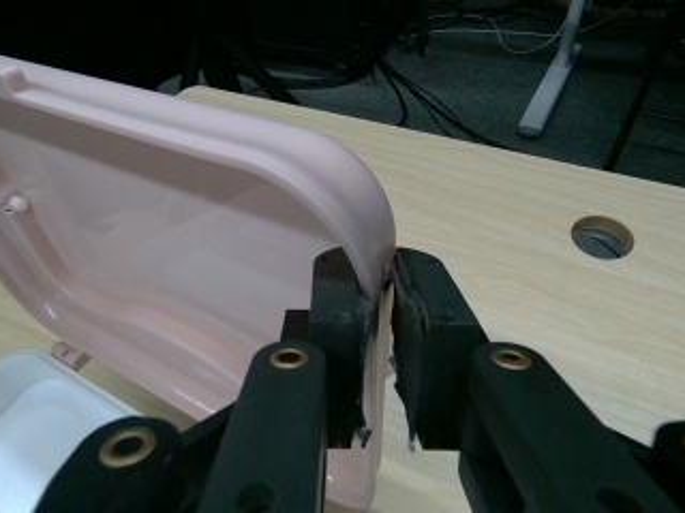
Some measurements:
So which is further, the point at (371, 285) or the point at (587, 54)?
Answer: point at (587, 54)
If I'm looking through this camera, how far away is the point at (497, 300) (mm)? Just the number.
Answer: 380
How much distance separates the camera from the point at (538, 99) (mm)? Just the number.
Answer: 1460
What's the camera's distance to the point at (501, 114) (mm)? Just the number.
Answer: 1494
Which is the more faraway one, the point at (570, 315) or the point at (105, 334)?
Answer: point at (570, 315)
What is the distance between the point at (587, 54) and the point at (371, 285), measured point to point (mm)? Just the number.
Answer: 1881
